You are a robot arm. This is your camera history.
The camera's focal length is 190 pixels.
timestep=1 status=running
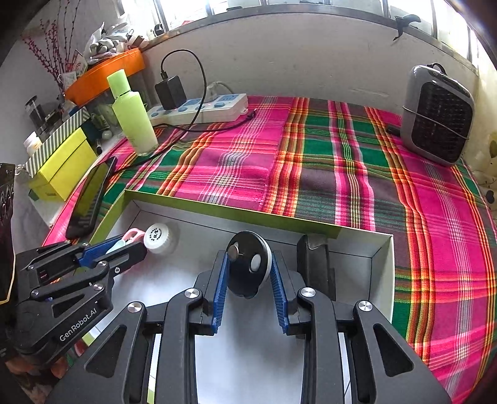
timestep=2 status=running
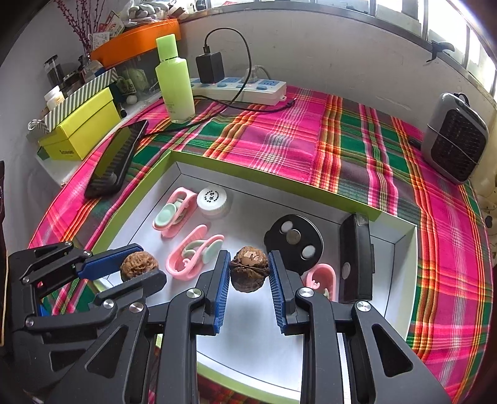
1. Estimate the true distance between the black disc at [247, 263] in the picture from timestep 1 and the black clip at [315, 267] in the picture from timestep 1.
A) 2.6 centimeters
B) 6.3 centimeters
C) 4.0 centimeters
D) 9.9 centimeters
C
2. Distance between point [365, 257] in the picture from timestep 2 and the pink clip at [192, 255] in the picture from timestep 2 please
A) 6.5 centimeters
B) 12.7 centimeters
B
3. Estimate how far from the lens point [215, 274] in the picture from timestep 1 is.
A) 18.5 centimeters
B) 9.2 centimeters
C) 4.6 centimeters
B
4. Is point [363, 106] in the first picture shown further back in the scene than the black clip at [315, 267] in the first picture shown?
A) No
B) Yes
B
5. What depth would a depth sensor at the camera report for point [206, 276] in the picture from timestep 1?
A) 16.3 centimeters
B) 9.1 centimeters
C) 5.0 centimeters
B
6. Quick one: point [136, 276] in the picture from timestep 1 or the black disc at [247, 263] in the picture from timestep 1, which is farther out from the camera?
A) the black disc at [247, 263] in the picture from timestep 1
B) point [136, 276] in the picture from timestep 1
B
